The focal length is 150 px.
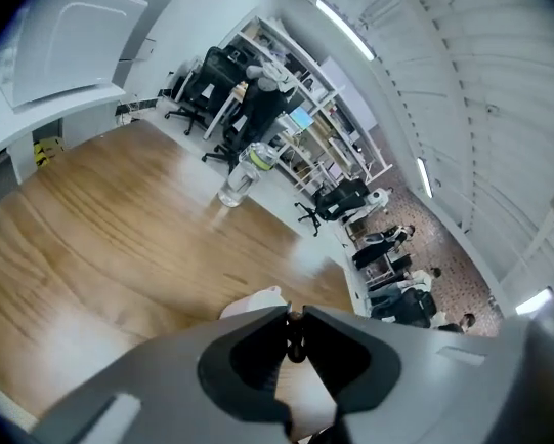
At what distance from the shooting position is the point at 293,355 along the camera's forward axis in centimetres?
8.2

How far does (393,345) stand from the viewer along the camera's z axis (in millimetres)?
37

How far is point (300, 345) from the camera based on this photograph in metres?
0.08

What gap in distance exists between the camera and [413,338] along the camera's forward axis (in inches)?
1.45

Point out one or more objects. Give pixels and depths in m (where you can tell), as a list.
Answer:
- container (253, 306)
- thin dark handle (294, 347): 0.083 m
